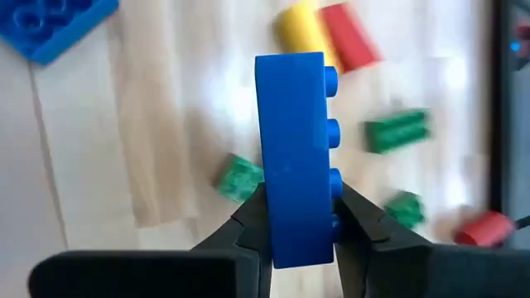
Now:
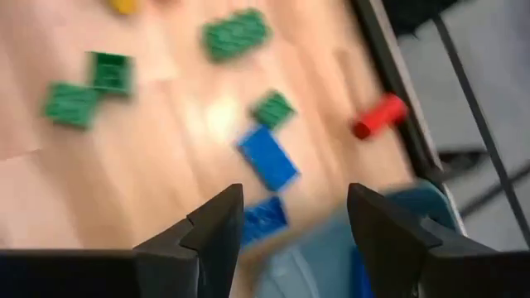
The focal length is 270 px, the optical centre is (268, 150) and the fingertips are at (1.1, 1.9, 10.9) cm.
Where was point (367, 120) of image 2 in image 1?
[471, 231]
